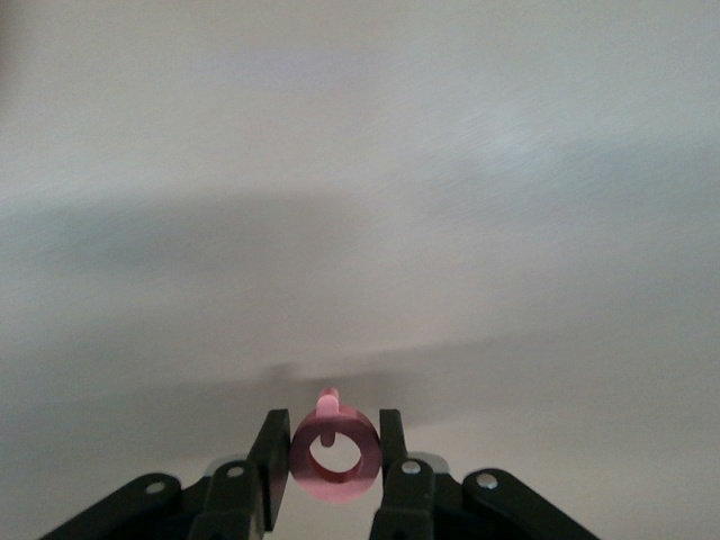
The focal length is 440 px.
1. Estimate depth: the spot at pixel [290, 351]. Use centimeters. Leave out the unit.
19.3
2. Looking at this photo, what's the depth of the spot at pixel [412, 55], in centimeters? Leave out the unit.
17.5
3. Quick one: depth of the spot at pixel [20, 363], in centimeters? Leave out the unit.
18.5
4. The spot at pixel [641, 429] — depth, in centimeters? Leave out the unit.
21.3
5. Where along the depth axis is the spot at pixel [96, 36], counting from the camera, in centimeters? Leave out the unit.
16.6
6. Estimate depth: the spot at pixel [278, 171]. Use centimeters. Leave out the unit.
17.9
